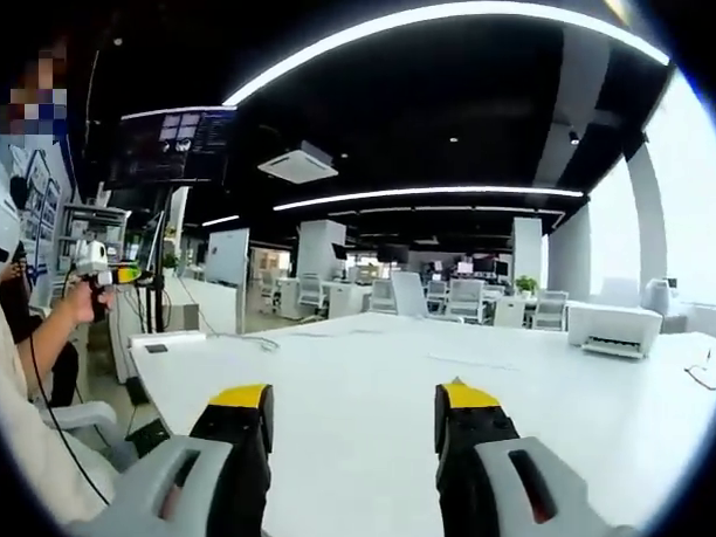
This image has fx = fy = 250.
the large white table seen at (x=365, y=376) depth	0.47 meters.
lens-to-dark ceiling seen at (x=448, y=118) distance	2.37 meters.
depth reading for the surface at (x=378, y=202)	4.81 meters.
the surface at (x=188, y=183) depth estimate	0.75 meters.
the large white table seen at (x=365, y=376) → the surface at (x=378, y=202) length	4.62 meters.
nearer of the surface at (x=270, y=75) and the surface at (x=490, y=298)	The surface at (x=270, y=75).
